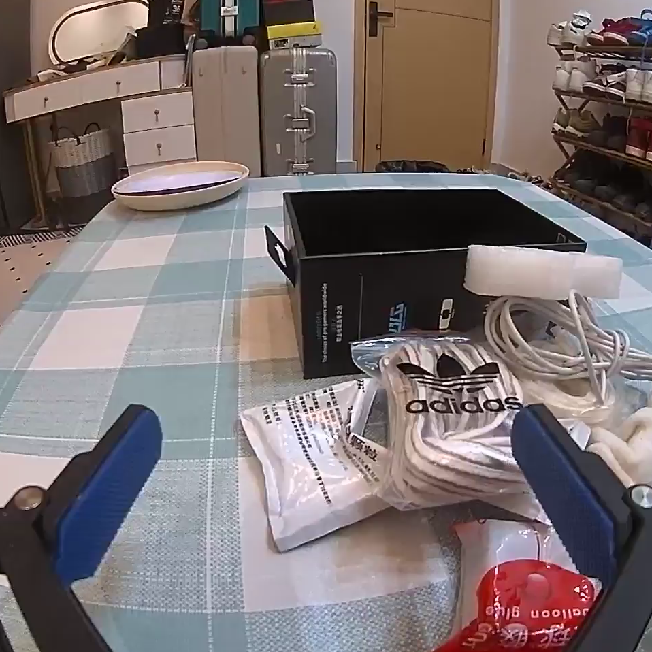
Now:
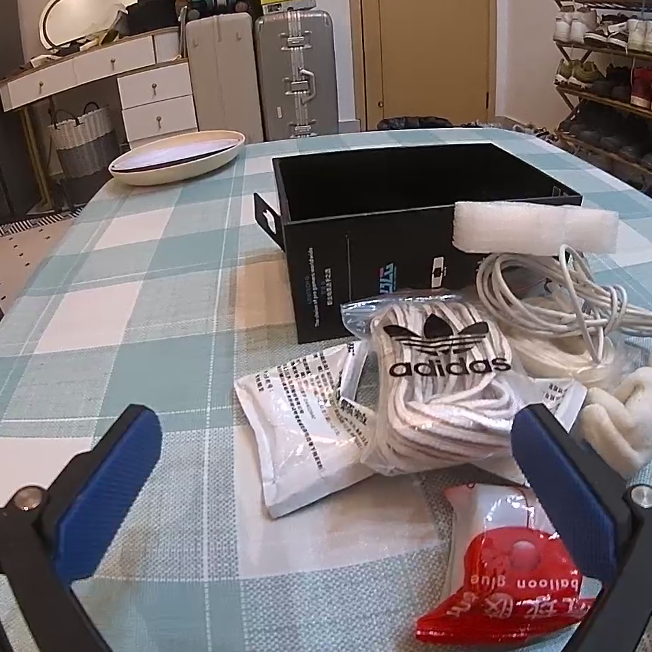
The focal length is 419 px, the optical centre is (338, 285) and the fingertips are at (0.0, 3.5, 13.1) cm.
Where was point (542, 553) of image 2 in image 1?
[555, 585]
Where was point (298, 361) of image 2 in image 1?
[307, 396]
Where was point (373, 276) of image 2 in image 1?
[383, 315]
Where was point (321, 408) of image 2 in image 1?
[329, 443]
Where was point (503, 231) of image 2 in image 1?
[515, 275]
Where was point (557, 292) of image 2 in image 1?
[560, 336]
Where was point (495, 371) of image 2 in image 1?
[507, 409]
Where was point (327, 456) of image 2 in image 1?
[336, 491]
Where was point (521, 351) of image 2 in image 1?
[527, 392]
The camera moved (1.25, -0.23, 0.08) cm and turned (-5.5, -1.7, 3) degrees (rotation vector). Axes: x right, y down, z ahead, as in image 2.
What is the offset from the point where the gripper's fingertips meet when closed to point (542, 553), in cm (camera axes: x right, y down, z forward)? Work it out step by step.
In image 1: (555, 585)
Lens distortion: too large to triangulate
Estimated depth: about 10.3 cm
Right of the camera: about 6.6 cm
Down from the camera: about 8.7 cm
Offset = (right, down, depth) - fingertips = (6.6, 8.7, 10.3) - (0.0, 3.5, 13.1) = (6.6, 5.2, -2.8) cm
Between the fingers? no
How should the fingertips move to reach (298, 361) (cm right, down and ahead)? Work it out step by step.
In image 1: (307, 396)
Lens distortion: small
Without the rotation = (307, 396) rotated by (5.5, 1.7, -3) degrees = (325, 355)
Parallax in x = 325 - 298 = 27 px
Pixels from centre = 325 - 338 = -13 px
Depth = (focal length * move right - pixels from centre * move ahead) / parallax = (419 * 1.25 - (-13) * 0.08) / 27 = (523.75 - (-1.04)) / 27 = 524.79 / 27 = 19.4 cm
Right of the camera = (x - centre x) * depth / focal length = (298 - 338) * 19.4 / 419 = -1.9 cm
Down from the camera = (y - centre y) * depth / focal length = (361 - 285) * 19.4 / 419 = 3.5 cm
Offset = (right, down, depth) - fingertips = (-1.9, 3.5, 19.4) - (0.0, 3.5, 13.1) = (-1.9, 0.0, 6.3) cm
Between the fingers? no
